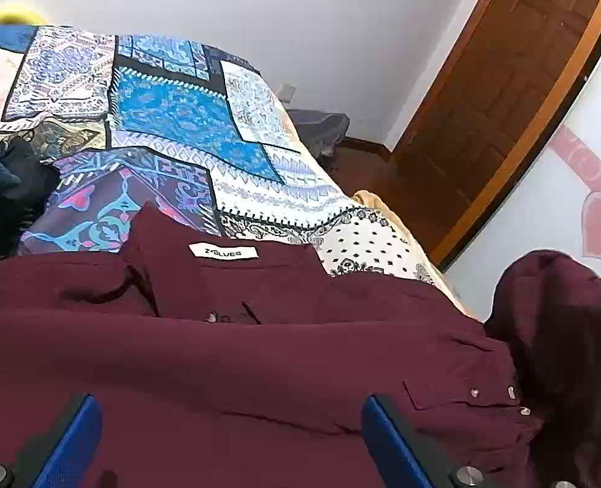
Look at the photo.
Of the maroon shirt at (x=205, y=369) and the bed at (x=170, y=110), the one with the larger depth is the bed.
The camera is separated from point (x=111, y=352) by nineteen centimetres.
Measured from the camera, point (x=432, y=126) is two hundred six centimetres away.
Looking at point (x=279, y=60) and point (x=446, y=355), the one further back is point (x=279, y=60).
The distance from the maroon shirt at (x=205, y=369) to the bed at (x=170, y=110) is fifty centimetres.
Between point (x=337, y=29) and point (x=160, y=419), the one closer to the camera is point (x=160, y=419).
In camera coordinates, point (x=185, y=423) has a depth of nineteen centimetres.
